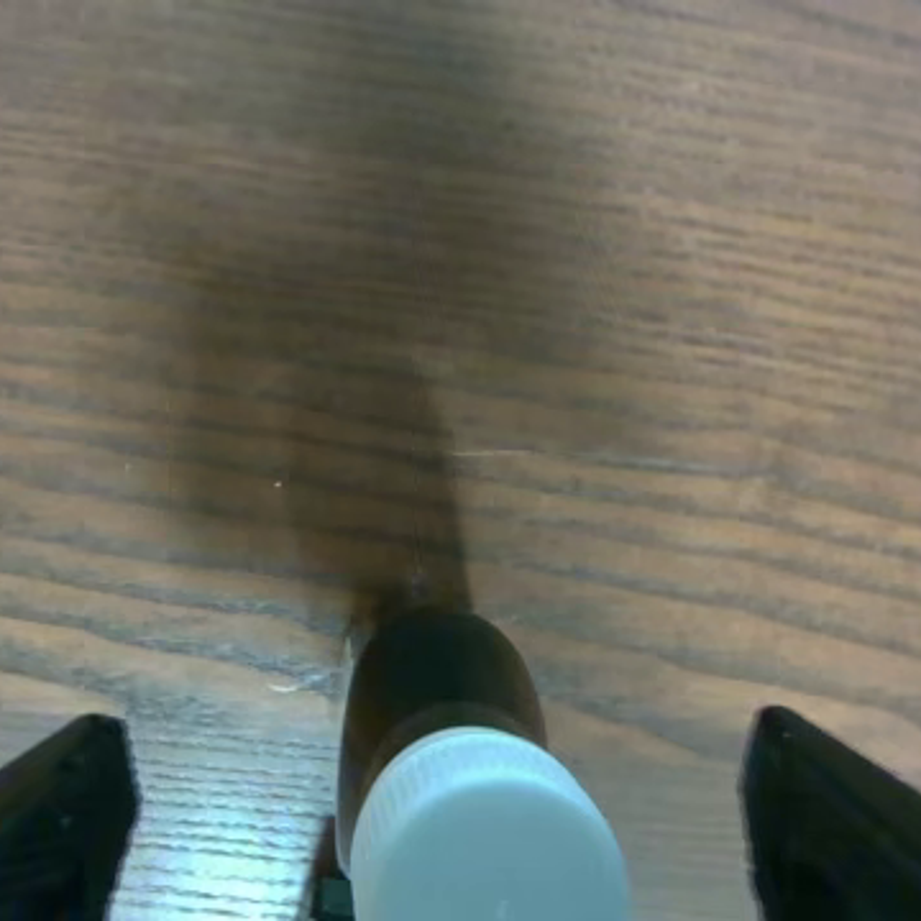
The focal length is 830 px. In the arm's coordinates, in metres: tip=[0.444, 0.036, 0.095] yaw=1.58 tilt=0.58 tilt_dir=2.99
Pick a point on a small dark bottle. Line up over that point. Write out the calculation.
Small dark bottle: pixel (477, 840)
Spot straight below the gripper: (410, 755)
Offset right in the image ≈ 0.006 m
Offset up in the image ≈ -0.006 m
Image right, in the arm's axes = (cos(yaw), sin(yaw)) = (cos(1.58), sin(1.58)) = (-0.009, 1.000)
Image up, in the arm's axes = (-sin(yaw), cos(yaw)) = (-1.000, -0.009)
Move = offset right × image right + offset up × image up = 0.006 × (-0.009, 1.000) + (-0.006) × (-1.000, -0.009) = (0.006, 0.006) m
Target = tip + move = (0.444, 0.036) + (0.006, 0.006) = (0.450, 0.042) m
Length of the move = √(0.006² + 0.006²) = 0.008 m
Lined up before the move (within 0.02 m)? 0.008 < 0.02, so yes
